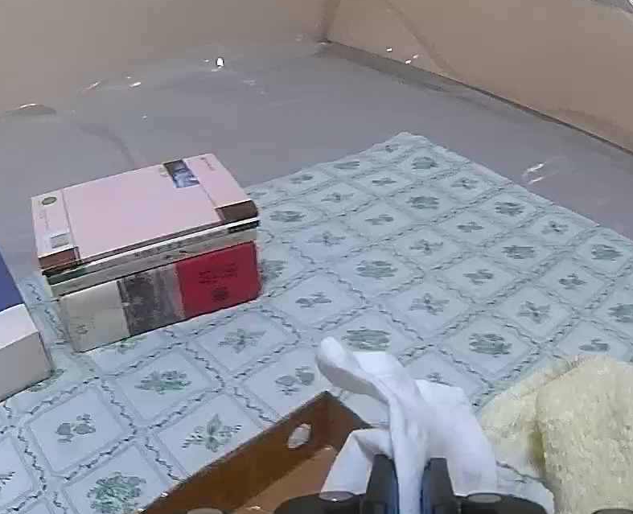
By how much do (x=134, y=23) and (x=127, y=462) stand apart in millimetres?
1178

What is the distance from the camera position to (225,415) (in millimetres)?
530

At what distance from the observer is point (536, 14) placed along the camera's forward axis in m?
1.226

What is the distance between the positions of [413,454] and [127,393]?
18.62 inches

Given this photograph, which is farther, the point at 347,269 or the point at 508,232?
the point at 508,232

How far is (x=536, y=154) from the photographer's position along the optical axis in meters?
1.081

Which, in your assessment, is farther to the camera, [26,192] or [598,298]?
[26,192]

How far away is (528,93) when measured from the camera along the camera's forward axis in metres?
1.295

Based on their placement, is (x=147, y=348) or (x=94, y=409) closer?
(x=94, y=409)

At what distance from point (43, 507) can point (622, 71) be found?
1.245 m

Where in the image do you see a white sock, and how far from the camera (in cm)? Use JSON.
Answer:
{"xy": [410, 414], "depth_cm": 13.8}

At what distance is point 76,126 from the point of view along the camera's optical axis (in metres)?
1.136

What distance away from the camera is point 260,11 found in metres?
1.565

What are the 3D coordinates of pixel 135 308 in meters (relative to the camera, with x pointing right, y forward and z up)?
(-0.191, 0.612, -0.050)

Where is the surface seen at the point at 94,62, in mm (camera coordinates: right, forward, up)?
(-541, 1325, 470)

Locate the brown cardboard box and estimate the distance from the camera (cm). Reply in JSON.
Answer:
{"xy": [261, 469], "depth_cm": 44.9}

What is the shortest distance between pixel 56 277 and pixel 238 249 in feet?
0.641

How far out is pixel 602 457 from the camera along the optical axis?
0.182 m

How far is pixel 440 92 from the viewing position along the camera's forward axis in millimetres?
1374
